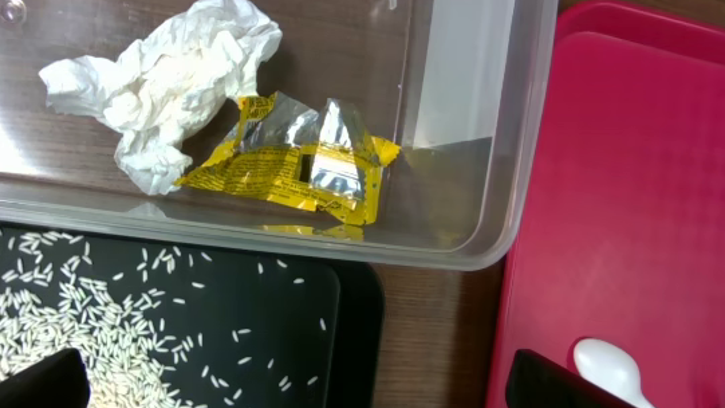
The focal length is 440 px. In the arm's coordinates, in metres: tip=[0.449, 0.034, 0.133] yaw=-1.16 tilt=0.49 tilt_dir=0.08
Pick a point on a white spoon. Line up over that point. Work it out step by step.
White spoon: at (609, 368)
Going straight down, the gripper lands at: (254, 282)
Error right in the image ~ 0.221 m
Error up in the image ~ -0.058 m
Image right, in the arm's axes = (cos(yaw), sin(yaw)) = (cos(-1.16), sin(-1.16)) = (0.399, -0.917)
Image up, in the arm's axes = (-sin(yaw), cos(yaw)) = (0.917, 0.399)
Move = error right * image right + error up * image up = 0.221 * (0.399, -0.917) + (-0.058) * (0.917, 0.399) = (0.035, -0.226) m
Target = tip + move = (0.449, 0.034) + (0.035, -0.226) = (0.484, -0.192) m
Distance to move = sqrt(0.035**2 + (-0.226)**2) = 0.229 m
Lined up before moving (within 0.02 m)? 0.229 >= 0.02, so no
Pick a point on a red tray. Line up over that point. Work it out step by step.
Red tray: at (617, 270)
Going straight down, the gripper lands at: (254, 282)
Error right in the image ~ 0.233 m
Error up in the image ~ 0.002 m
Image right, in the arm's axes = (cos(yaw), sin(yaw)) = (cos(-1.16), sin(-1.16)) = (0.399, -0.917)
Image up, in the arm's axes = (-sin(yaw), cos(yaw)) = (0.917, 0.399)
Move = error right * image right + error up * image up = 0.233 * (0.399, -0.917) + 0.002 * (0.917, 0.399) = (0.095, -0.213) m
Target = tip + move = (0.449, 0.034) + (0.095, -0.213) = (0.544, -0.179) m
Distance to move = sqrt(0.095**2 + (-0.213)**2) = 0.233 m
Lined up before moving (within 0.02 m)? 0.233 >= 0.02, so no
